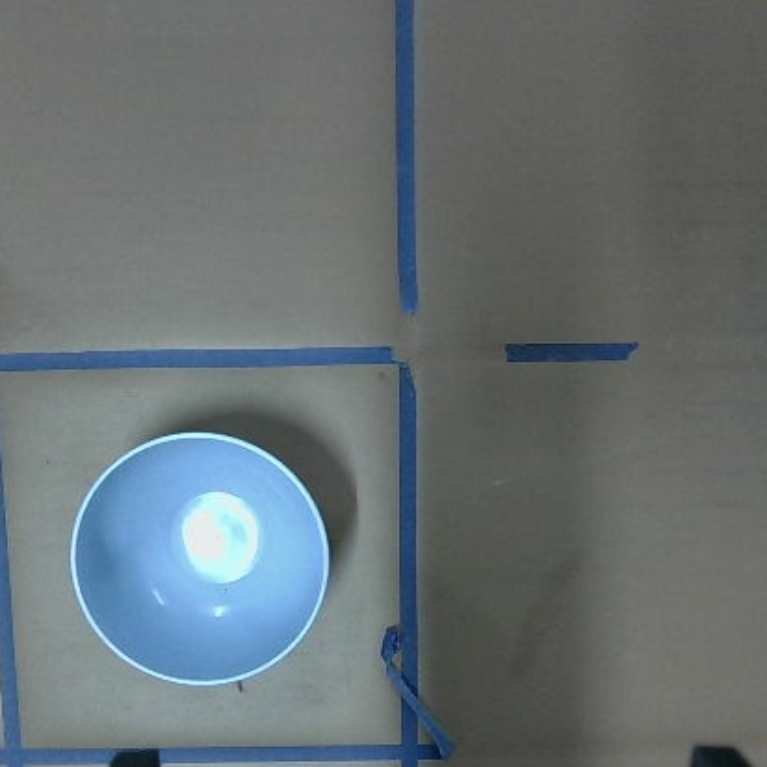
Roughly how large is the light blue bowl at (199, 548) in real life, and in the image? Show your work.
Actual size ≈ 13.5 cm
Opposite edges: (71, 559), (327, 559)
Size in pixels = 327 − 71 = 256 px
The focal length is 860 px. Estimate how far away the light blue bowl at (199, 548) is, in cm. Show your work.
Depth = focal length × actual size ÷ size in pixels = 860 × 13.5 ÷ 256 = 45.4 cm
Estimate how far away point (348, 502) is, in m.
0.500
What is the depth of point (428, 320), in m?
0.483
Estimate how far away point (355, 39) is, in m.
0.463
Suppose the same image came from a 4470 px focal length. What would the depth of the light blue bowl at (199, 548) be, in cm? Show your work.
Depth = focal length × actual size ÷ size in pixels = 4470 × 13.5 ÷ 256 = 235.7 cm
